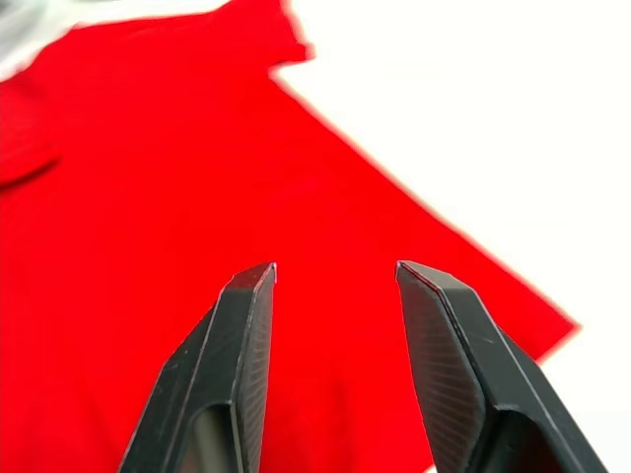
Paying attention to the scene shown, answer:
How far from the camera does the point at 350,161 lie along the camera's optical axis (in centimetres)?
23.8

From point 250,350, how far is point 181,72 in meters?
0.314

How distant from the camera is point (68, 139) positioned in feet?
0.952

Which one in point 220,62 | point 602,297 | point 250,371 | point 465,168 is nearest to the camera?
point 250,371

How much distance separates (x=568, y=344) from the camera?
155 mm

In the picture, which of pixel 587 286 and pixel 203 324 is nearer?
pixel 203 324

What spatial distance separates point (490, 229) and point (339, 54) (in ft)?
0.656

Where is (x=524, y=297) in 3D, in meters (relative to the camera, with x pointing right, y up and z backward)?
(0.094, -0.028, -0.172)

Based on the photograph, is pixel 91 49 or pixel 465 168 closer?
pixel 465 168

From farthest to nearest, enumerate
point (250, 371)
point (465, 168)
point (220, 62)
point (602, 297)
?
point (220, 62), point (465, 168), point (602, 297), point (250, 371)

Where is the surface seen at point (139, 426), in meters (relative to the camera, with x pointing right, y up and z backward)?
(-0.025, -0.028, -0.055)

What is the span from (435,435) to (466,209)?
0.500ft

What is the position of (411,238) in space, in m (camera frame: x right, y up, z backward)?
(0.049, -0.003, -0.198)

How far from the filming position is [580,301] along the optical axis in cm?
16.6

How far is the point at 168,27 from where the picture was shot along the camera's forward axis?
368 millimetres

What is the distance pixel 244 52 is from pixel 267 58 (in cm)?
2.4

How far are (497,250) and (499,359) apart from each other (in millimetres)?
140

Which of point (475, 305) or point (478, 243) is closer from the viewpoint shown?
point (475, 305)

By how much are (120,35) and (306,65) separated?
0.195 meters

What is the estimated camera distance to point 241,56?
32.6 centimetres

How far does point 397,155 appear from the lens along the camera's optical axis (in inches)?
9.29

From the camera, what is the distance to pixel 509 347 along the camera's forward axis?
0.062 meters

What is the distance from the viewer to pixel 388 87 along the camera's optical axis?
0.915ft
